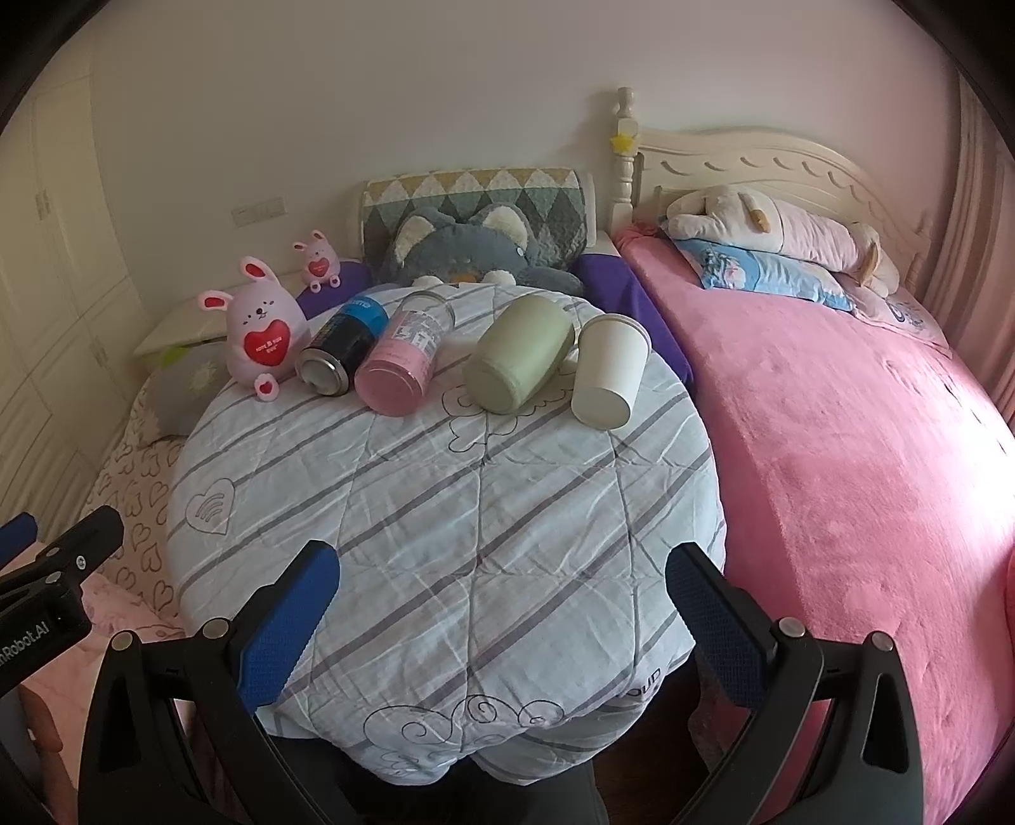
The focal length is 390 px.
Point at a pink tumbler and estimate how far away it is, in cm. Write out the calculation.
Location: (406, 362)
Edges: (372, 349), (434, 371)
Apparent span = √((434 − 372)² + (371 − 349)²) = 66 px
Real span ≈ 6.0 cm
Depth = focal length × real span / apparent span = 390 × 6.0 / 66 = 35.5 cm
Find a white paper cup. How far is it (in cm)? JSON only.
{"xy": [609, 372], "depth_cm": 31.8}
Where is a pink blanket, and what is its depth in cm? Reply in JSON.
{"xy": [825, 445], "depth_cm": 50.2}
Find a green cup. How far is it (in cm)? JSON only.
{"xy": [517, 362], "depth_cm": 32.7}
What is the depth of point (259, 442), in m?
0.344
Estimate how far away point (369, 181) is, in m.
1.023
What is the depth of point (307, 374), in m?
0.370
